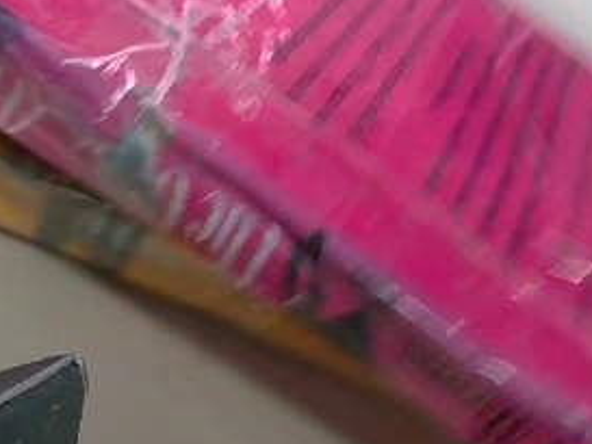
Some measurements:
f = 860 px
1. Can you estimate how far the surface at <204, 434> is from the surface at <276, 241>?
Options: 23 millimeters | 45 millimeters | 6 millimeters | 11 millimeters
45 millimeters
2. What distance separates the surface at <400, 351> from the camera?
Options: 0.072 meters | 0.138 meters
0.138 meters
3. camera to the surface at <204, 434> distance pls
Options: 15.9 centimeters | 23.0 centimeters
15.9 centimeters
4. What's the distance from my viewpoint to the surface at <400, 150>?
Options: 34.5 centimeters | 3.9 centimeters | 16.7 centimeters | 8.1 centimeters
16.7 centimeters
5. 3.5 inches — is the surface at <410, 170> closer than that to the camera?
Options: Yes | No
No
